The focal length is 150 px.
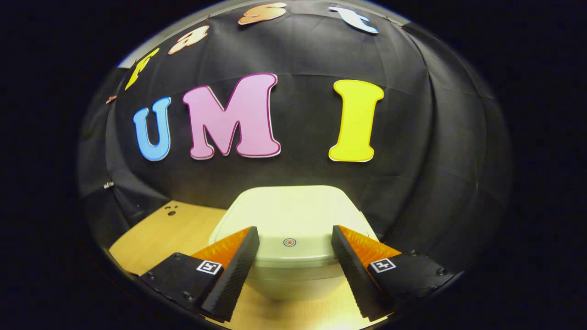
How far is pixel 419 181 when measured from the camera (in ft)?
1.51

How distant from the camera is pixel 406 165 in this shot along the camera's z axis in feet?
1.51

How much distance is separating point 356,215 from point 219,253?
0.18m

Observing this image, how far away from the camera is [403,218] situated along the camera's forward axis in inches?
20.38

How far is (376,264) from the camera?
0.206ft

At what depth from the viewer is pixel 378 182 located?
49.8 cm

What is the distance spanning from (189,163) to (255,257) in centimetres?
55.5

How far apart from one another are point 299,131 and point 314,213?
12.14 inches

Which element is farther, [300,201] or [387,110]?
[387,110]

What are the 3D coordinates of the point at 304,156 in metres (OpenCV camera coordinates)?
(0.035, -0.049, 0.468)

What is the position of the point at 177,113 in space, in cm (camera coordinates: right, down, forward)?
(-44.9, -24.7, 39.0)

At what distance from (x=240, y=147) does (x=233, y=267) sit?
17.21 inches

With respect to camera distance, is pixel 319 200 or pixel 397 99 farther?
pixel 397 99

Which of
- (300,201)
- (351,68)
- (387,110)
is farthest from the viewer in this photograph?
(387,110)

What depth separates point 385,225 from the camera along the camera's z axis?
0.59 meters

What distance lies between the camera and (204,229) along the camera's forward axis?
506 mm

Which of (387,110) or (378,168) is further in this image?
(378,168)

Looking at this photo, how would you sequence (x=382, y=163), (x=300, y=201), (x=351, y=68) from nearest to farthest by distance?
(x=300, y=201) < (x=351, y=68) < (x=382, y=163)

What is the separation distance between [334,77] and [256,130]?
0.31 m

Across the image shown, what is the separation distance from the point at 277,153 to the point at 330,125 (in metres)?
0.20

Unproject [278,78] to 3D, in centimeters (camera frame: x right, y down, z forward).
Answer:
(-4.7, -31.2, 35.6)

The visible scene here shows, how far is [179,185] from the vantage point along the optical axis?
0.56m

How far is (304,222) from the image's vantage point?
18.0 cm
